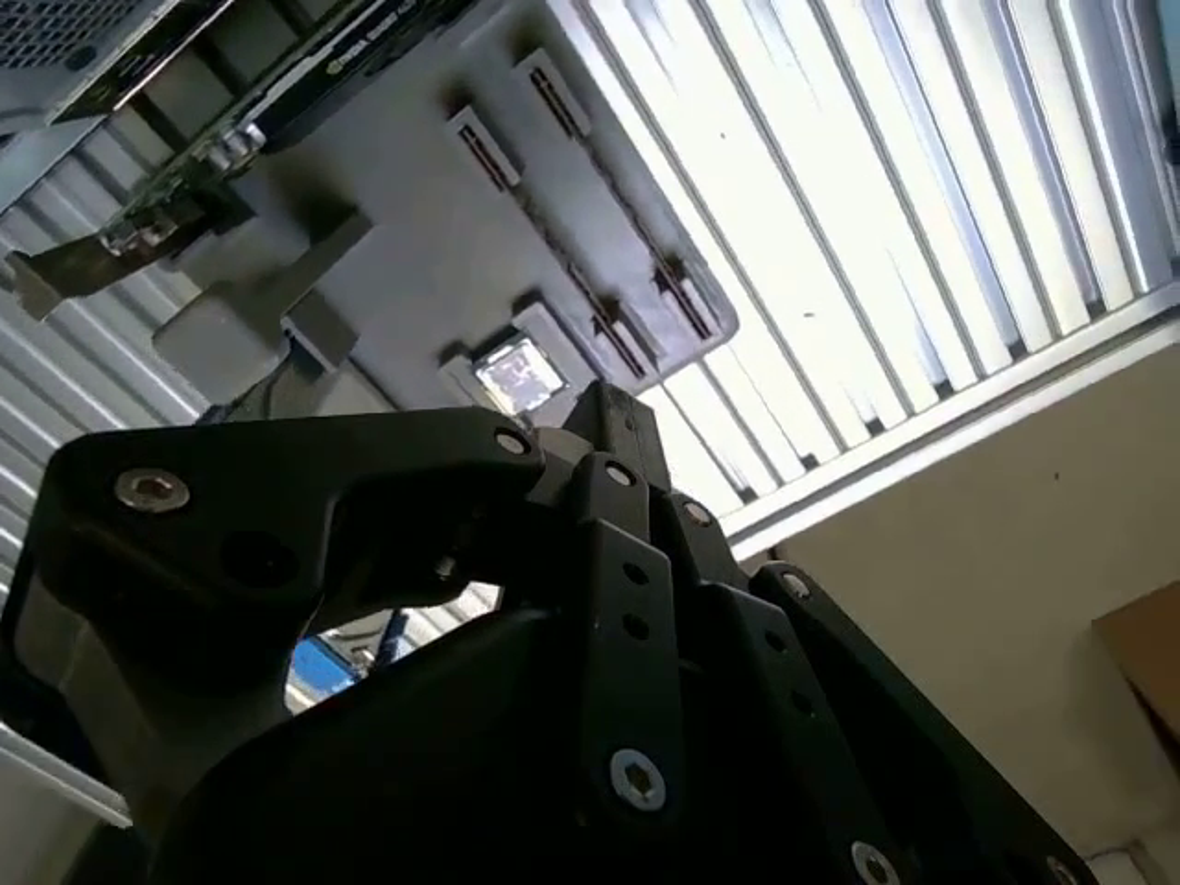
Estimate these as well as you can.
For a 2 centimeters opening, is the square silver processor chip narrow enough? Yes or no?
no
